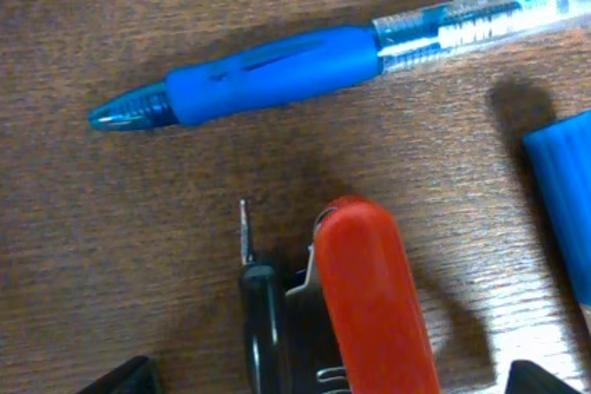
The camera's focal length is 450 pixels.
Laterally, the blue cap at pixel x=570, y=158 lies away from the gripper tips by 4.7 cm right.
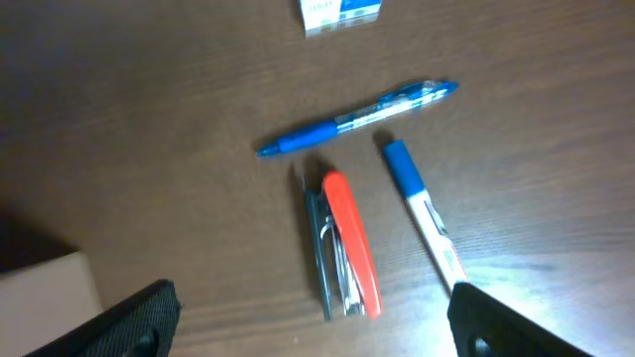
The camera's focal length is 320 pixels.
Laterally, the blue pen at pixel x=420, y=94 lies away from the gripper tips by 7.1 cm right.
